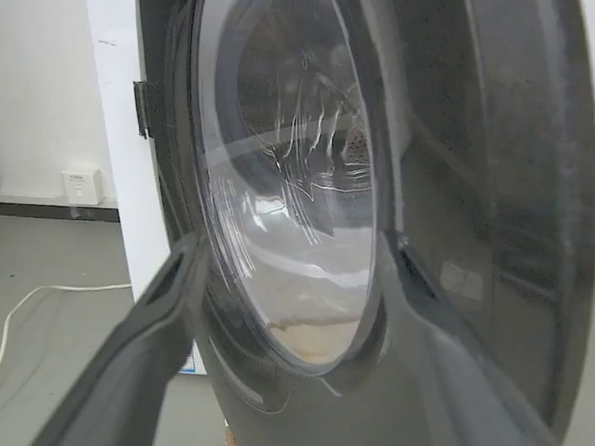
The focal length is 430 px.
**Question:** How far back from the lens is point <116, 19>? Measure in m. Tell me briefly.
**Answer:** Maybe 0.457 m.

**Question:** What's the camera's distance to point <10, 46>? Measure in m. Tell me briefly.
**Answer:** Roughly 1.029 m.

**Question:** distance from point <65, 139> to point <10, 46>? Measure in m. Tell me briefly.
**Answer:** Somewhere around 0.251 m.

**Question:** Estimate the camera's range to point <83, 205>. Measure in m. Tell me briefly.
**Answer:** Maybe 1.207 m.

**Question:** Give me the depth of point <25, 125>. Measure in m. Tell me briefly.
**Answer:** Roughly 1.125 m from the viewpoint.

**Question:** depth from camera for point <65, 139>
Measure in m. Tell me briefly.
**Answer:** Maybe 1.137 m.

**Question:** Based on this photo, what's the distance between point <24, 148> and point <83, 205>? Measure in m. Tell me briefly.
**Answer:** Just about 0.215 m.

**Question:** Estimate the camera's range to point <89, 266>. Measure in m. Tell me briefly.
**Answer:** The camera is 1.043 m from point <89, 266>.

